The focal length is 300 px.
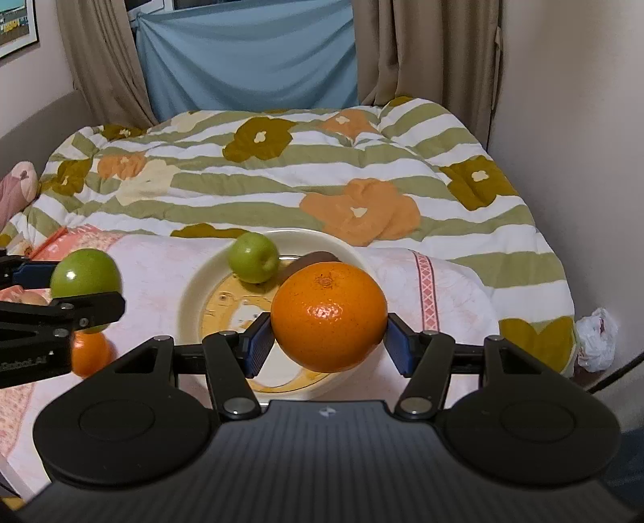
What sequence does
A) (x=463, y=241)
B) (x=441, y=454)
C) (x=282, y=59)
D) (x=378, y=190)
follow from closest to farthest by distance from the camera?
1. (x=441, y=454)
2. (x=463, y=241)
3. (x=378, y=190)
4. (x=282, y=59)

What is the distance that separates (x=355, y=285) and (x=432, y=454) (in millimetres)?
86

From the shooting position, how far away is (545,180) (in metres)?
0.794

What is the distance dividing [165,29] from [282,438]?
69.10 inches

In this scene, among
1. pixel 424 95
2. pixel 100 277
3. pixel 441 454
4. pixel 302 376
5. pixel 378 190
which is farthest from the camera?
pixel 424 95

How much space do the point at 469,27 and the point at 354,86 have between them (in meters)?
0.639

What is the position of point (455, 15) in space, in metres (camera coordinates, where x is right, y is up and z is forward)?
(0.524, 0.945, 0.858)

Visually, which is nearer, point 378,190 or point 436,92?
point 378,190

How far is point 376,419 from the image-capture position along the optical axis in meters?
0.053

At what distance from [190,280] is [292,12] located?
1.362 m

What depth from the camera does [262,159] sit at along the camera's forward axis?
86.1cm

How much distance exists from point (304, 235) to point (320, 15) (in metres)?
1.280

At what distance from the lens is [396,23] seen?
0.850m

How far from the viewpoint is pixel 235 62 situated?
48.75 inches

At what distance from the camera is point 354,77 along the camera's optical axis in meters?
1.284

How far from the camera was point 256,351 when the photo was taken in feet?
0.349

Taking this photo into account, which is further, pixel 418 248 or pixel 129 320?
pixel 418 248

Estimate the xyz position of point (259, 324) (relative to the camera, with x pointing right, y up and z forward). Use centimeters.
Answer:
(-2.8, -3.3, 12.3)

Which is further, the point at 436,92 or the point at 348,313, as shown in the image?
the point at 436,92

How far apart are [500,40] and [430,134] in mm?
603

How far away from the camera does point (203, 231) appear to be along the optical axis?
68.0 cm

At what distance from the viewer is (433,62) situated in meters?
0.973

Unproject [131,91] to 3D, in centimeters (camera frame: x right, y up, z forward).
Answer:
(-102.1, 81.5, 117.0)
